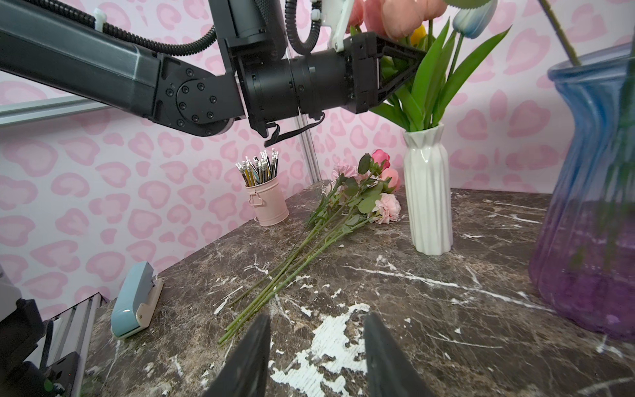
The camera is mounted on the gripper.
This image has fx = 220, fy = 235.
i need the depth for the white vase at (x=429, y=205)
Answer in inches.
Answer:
12.6 inches
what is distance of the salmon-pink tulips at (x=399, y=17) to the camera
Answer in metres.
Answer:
0.239 metres
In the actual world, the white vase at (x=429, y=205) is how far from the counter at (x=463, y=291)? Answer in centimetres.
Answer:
11.0 centimetres
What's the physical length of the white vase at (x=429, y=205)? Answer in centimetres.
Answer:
17.9 centimetres
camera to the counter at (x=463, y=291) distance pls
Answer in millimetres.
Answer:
280 millimetres
